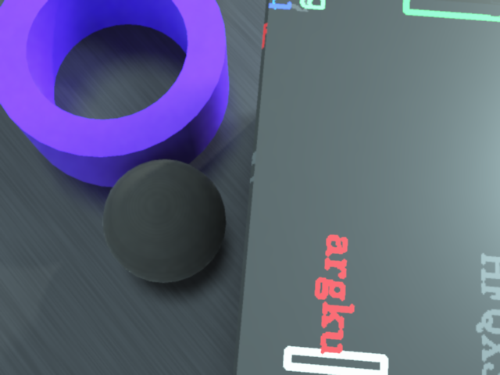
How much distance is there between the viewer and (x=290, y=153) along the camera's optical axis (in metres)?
0.156

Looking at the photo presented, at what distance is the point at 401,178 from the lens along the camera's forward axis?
15.4 cm

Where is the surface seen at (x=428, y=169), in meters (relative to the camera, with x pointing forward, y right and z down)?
(0.155, 0.039, -0.004)

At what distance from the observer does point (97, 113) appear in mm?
374

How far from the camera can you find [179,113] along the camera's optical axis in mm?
323

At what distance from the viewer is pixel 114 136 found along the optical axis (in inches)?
12.58

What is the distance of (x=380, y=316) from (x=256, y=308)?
2.6 centimetres

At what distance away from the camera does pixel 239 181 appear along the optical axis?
1.192 feet

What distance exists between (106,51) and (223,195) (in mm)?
104

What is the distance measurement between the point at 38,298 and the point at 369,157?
0.785 feet

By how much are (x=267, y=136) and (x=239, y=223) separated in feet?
0.665

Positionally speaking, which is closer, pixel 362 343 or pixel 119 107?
pixel 362 343

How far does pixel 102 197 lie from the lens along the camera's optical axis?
1.185 ft

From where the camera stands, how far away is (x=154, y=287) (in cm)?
34.8

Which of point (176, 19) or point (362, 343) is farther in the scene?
point (176, 19)

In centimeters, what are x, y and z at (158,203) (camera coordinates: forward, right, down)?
(30.1, -3.9, 0.7)

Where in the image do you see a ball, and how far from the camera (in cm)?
[164,220], 30.0 cm

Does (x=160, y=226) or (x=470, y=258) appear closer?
(x=470, y=258)
